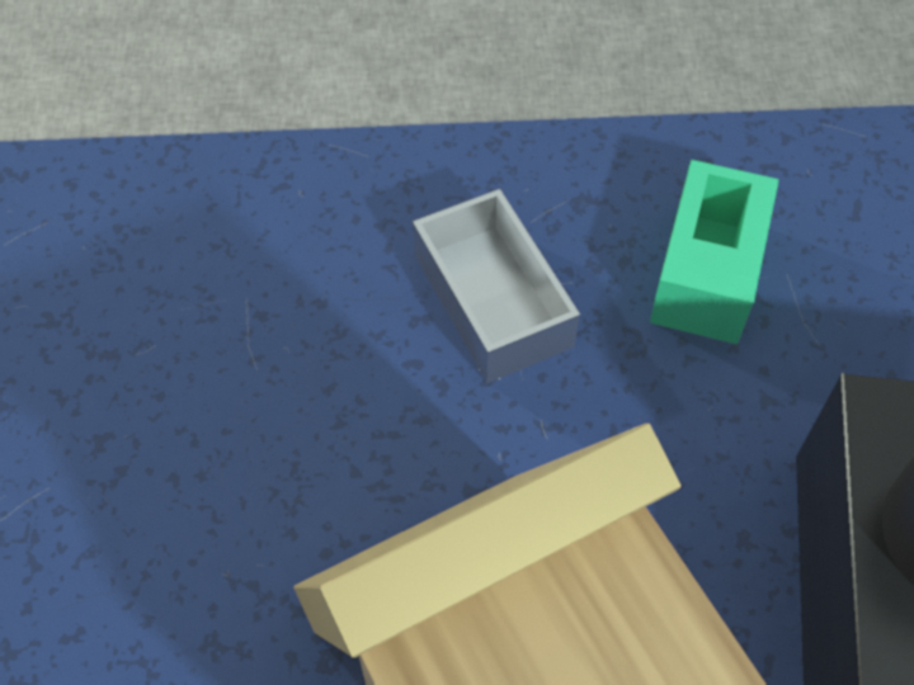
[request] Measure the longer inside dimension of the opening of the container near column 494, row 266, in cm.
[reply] 6.3
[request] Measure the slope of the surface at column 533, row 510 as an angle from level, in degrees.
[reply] 23
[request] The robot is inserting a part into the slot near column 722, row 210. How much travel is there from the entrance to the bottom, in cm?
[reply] 2.8
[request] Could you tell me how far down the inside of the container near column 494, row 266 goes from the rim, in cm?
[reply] 2.1
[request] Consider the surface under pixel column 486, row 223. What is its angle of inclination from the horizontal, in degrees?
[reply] 89
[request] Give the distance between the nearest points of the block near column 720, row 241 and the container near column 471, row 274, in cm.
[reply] 3.3
